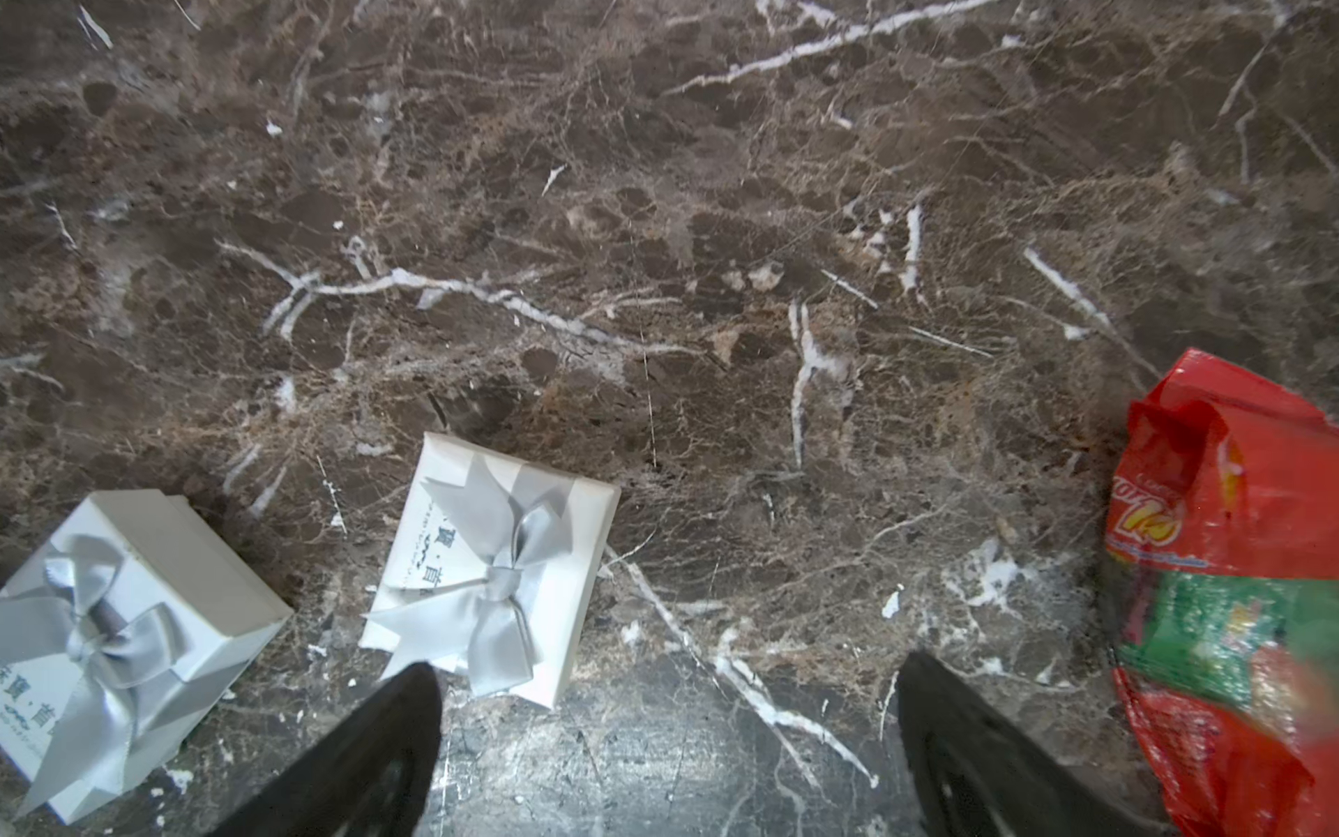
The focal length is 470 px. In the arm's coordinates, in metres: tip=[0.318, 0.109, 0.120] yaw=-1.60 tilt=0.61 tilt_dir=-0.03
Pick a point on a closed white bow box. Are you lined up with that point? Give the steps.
Closed white bow box: at (196, 579)
Where the gripper would land if lowered straight down: (669, 581)
Offset right in the image ≈ -0.177 m
Offset up in the image ≈ 0.004 m
Image right, in the arm's axes = (cos(yaw), sin(yaw)) = (cos(-1.60), sin(-1.60)) = (-0.029, -1.000)
Image up, in the arm's axes = (-sin(yaw), cos(yaw)) = (1.000, -0.029)
Move = offset right × image right + offset up × image up = -0.177 × (-0.029, -1.000) + 0.004 × (1.000, -0.029) = (0.009, 0.177) m
Target = tip + move = (0.318, 0.109) + (0.009, 0.177) = (0.327, 0.286) m
Distance to move = √(0.009² + 0.177²) = 0.177 m
Lined up (within 0.02 m)? 0.177 ≥ 0.02, so no
